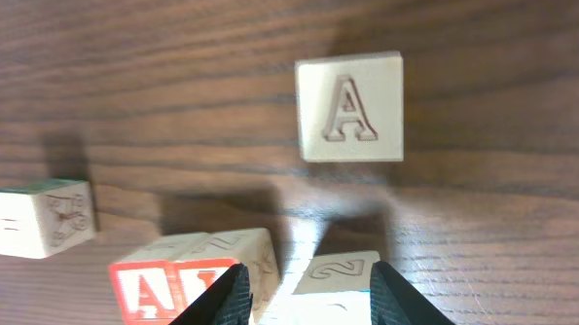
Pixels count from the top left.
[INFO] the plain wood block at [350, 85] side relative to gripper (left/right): Right.
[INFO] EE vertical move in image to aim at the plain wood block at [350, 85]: Up.
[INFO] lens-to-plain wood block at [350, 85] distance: 4 in.
